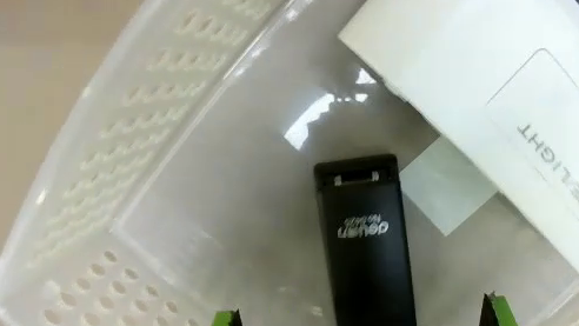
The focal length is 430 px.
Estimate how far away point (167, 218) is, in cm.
18.1
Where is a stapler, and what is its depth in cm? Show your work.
Location: (373, 312)
Edges: (335, 311), (413, 301)
Apparent size = √((413 − 335)² + (311 − 301)²) = 79 px
True size ≈ 3.0 cm
Distance from the camera = focal length × true size ÷ apparent size = 430 × 3.0 ÷ 79 = 16.3 cm
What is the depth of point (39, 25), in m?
0.158
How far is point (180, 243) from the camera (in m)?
0.184
